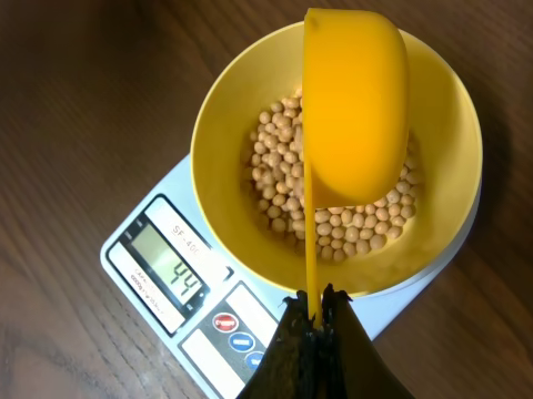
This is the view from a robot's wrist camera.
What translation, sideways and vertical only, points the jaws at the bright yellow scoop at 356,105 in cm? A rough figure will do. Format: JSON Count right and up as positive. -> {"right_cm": 1, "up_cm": 5}
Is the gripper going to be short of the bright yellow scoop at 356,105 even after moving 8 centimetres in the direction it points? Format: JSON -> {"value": false}
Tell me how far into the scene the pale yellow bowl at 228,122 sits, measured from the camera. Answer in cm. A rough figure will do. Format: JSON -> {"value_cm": 17}
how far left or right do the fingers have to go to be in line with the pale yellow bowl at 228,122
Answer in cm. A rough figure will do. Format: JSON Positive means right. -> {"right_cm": -4}
